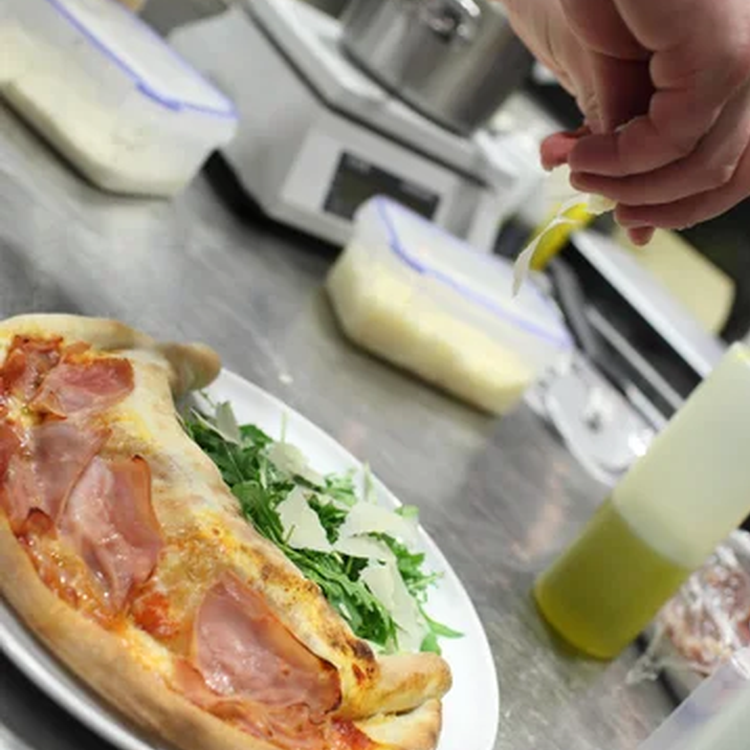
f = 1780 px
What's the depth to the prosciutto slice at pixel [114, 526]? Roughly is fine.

About 81 centimeters.

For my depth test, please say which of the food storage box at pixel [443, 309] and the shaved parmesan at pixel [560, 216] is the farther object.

The food storage box.

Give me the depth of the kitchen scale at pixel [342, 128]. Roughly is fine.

About 137 centimeters.

